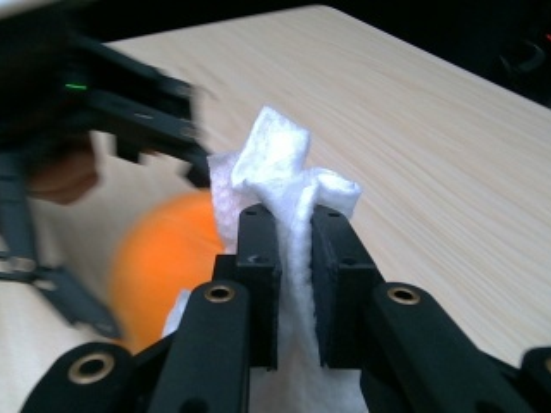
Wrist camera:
Find out if the spot at x=420, y=238 is farther than 0.2 meters from the camera
a. Yes b. No
Answer: a
Find out if the white wipe at x=278, y=172 is farther than 0.07 meters from the camera
a. No b. Yes
Answer: b
Find out if the spot at x=14, y=66 is farther than 0.3 meters from the camera
a. No b. Yes
Answer: a
Find out if the spot at x=81, y=338 is farther than 0.4 meters from the camera
a. No b. Yes
Answer: a
